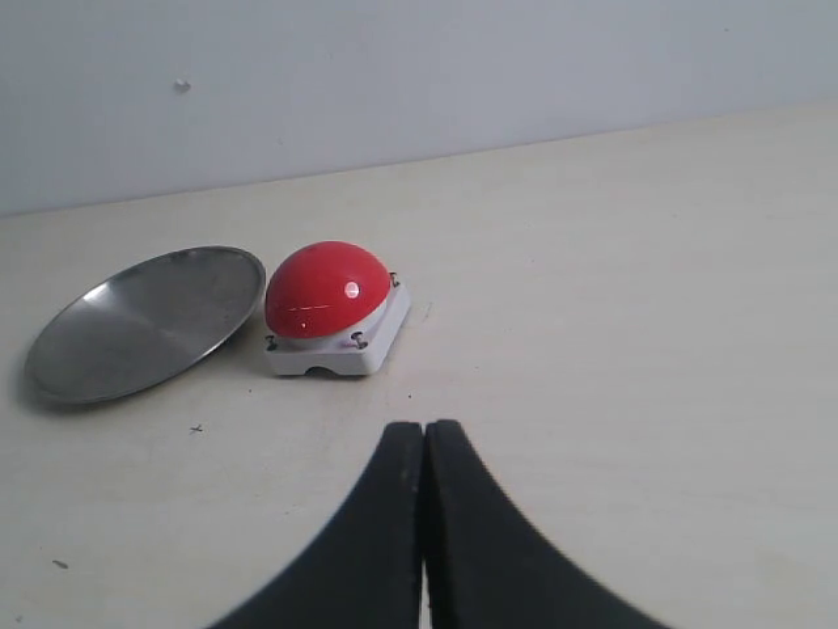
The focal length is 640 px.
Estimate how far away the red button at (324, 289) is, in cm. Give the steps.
Real size ≈ 8.6 cm
Edges: (267, 289), (389, 289)
Size in the image = 389 - 267 = 122 px
Distance from the camera = focal length * real size / size in the image = 640 * 8.6 / 122 = 45.1 cm
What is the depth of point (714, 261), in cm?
45.7
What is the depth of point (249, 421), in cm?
43.8
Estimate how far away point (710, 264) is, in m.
0.455
